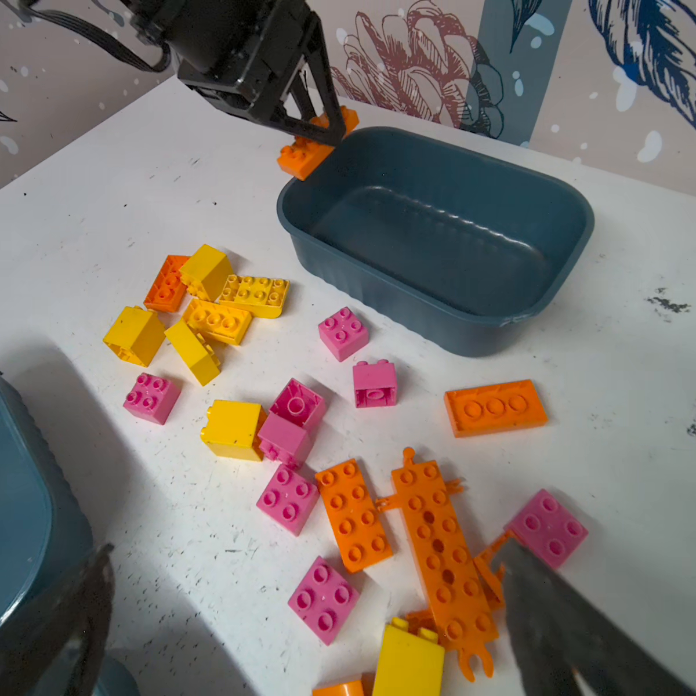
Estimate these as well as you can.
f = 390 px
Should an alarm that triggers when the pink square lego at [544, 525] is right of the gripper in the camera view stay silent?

no

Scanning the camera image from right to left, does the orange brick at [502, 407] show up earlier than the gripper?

yes

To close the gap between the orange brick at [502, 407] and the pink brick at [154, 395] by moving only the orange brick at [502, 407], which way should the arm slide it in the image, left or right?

left

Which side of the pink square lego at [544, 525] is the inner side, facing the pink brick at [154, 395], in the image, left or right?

left

